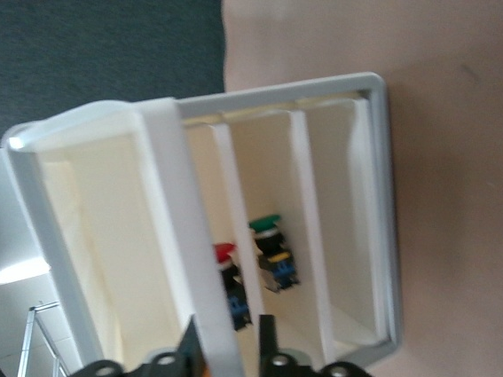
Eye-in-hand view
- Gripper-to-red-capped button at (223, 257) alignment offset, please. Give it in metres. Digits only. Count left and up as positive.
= (+0.018, +0.012)
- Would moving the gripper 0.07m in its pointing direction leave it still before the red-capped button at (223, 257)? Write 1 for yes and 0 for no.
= 1
